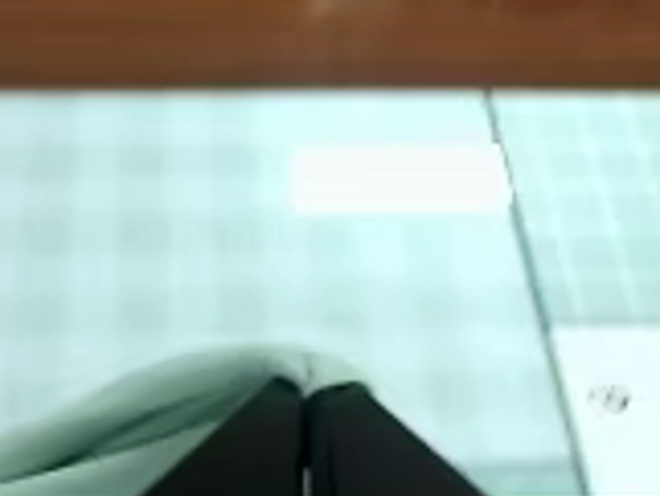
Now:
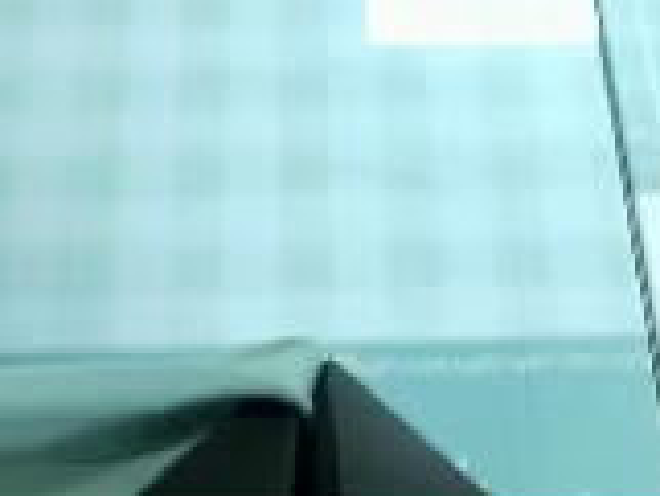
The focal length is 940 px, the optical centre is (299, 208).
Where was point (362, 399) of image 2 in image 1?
on the gripper
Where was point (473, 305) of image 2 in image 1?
hidden
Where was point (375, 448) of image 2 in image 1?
on the gripper
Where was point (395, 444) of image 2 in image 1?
on the gripper
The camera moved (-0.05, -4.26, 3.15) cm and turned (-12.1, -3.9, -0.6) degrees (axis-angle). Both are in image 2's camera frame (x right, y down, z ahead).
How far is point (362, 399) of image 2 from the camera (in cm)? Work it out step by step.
Same point in image 1: it moves with the camera, so can't triangulate
Depth ≈ 17.0 cm
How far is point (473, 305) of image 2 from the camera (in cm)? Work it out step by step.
Same point in image 1: hidden, so can't triangulate
Depth ≈ 60.3 cm
